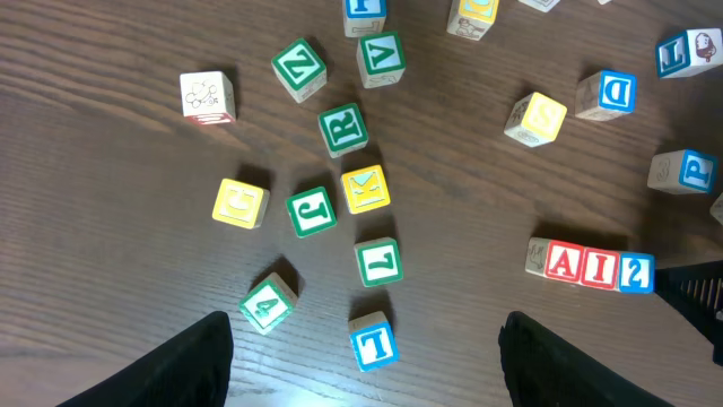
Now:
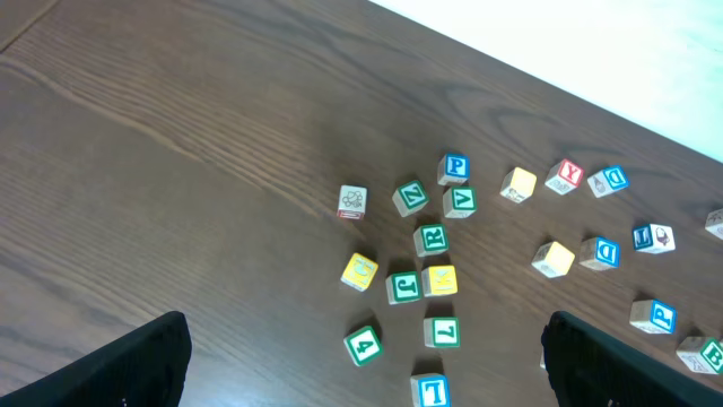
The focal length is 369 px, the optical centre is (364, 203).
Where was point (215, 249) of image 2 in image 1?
[27, 214]
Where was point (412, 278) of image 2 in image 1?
[320, 197]
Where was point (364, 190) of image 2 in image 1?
[218, 75]
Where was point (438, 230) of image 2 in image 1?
[349, 113]
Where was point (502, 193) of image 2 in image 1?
[449, 30]
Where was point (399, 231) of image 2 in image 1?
[298, 125]
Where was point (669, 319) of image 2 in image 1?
[707, 173]
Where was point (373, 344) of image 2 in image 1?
[277, 301]
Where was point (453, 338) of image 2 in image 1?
[392, 269]
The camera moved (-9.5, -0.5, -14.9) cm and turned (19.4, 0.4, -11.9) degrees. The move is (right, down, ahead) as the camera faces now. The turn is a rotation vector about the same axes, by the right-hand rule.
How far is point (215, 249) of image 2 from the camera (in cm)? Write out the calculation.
In image 1: (27, 214)
Lens distortion: small
With the camera's turn undone = (27, 214) rotated by (-19.4, -0.4, 11.9) degrees = (2, 269)
Disparity in x = 2 − 215 = -213 px
Pixels from centre = 2 − 364 = -362 px
Depth = (focal length × move right − pixels from centre × move ahead) / disparity = (369 × (-9.5) − (-362) × (-14.9)) / (-213) = (-3505.5 − 5393.8) / (-213) = -8899.3 / (-213) = 41.8 cm
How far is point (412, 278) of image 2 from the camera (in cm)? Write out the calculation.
In image 1: (320, 197)
Lens distortion: small
With the camera's turn undone = (320, 197) rotated by (-19.4, -0.4, 11.9) degrees = (304, 315)
Disparity in x = 304 − 412 = -108 px
Pixels from centre = 304 − 364 = -60 px
Depth = (focal length × move right − pixels from centre × move ahead) / disparity = (369 × (-9.5) − (-60) × (-14.9)) / (-108) = (-3505.5 − 894) / (-108) = -4399.5 / (-108) = 40.7 cm
